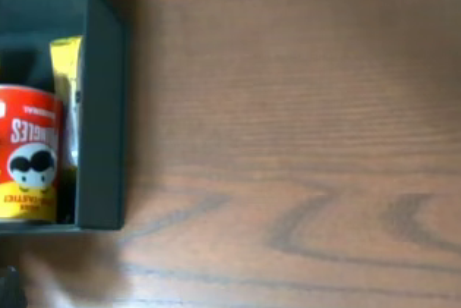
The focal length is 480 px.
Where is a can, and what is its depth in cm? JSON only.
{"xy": [13, 113], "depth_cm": 34.7}
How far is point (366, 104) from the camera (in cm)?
38.9
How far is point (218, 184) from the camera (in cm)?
38.5
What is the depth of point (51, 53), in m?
0.415
